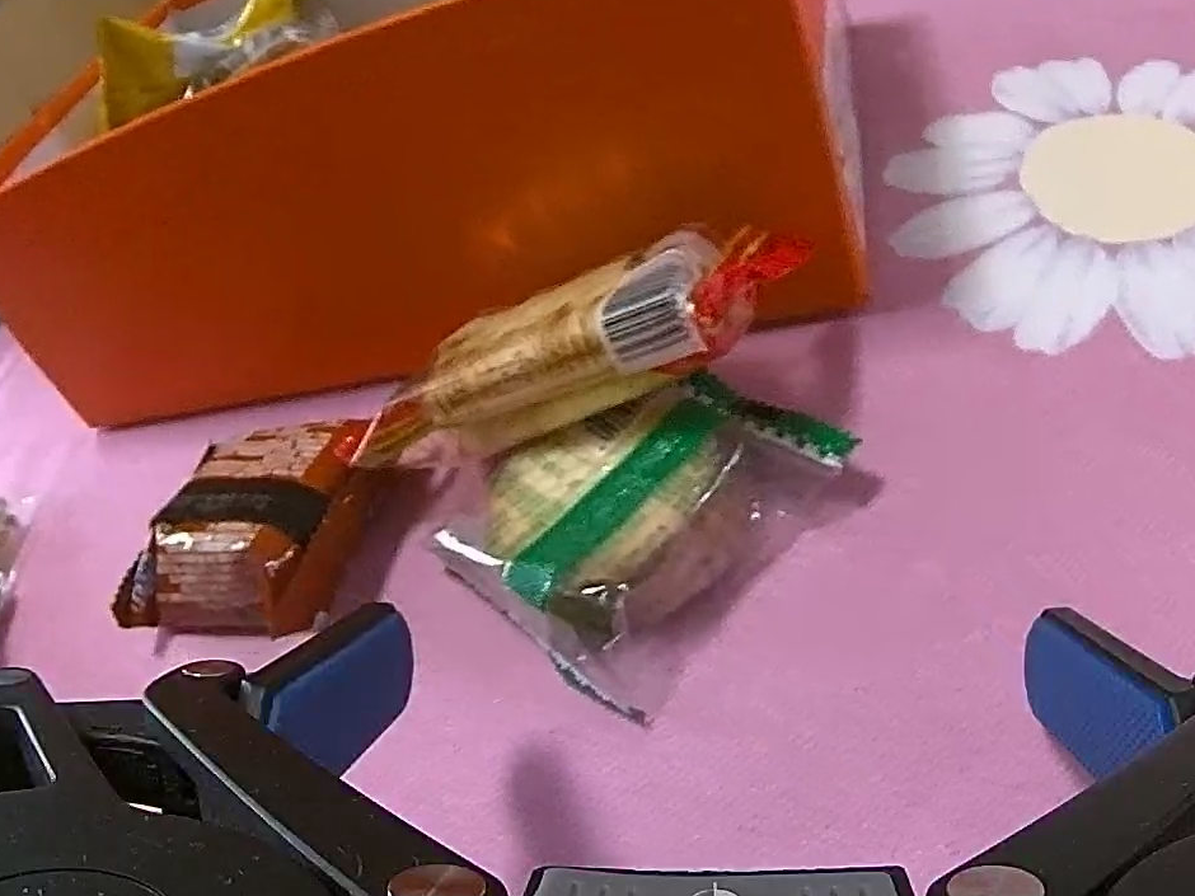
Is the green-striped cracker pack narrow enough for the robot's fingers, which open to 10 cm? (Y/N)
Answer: Y.
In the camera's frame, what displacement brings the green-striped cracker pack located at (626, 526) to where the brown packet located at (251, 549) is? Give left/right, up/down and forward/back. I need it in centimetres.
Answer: left: 8.7, down: 1.0, forward: 1.4
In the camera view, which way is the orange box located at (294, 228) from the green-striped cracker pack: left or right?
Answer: left
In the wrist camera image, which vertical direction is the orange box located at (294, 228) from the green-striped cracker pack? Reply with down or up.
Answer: up
